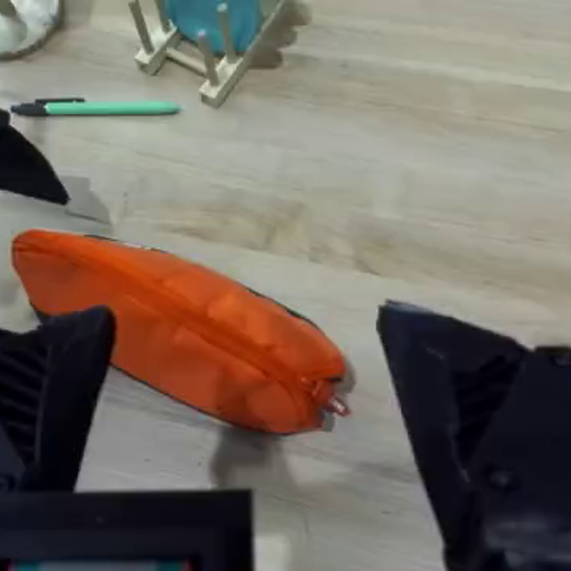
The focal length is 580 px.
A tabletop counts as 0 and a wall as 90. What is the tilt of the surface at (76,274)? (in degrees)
About 58 deg

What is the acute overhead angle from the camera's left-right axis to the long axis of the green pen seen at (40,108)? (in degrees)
About 2 deg

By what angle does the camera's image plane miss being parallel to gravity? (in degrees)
About 72 deg

